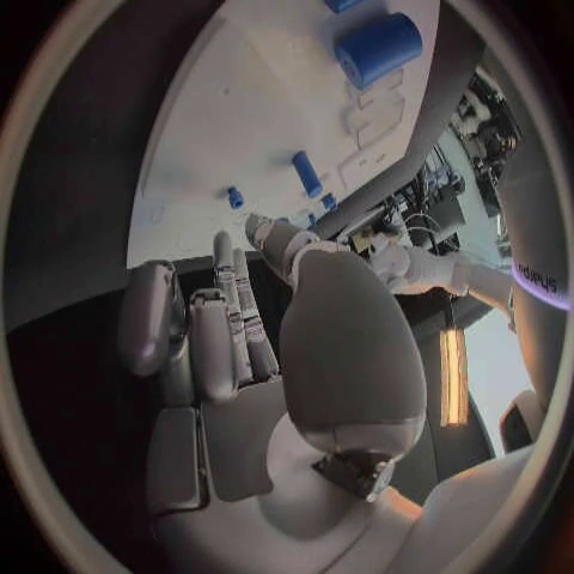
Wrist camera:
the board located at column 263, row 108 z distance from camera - 8.9 cm
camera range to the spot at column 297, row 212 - 28.9 cm
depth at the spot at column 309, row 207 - 29.4 cm
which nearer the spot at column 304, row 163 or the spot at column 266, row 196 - The spot at column 304, row 163
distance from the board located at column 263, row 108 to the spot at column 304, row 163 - 6.6 cm
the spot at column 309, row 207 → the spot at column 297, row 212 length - 2.6 cm
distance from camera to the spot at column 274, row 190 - 19.3 cm
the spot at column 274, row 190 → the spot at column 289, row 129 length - 7.9 cm
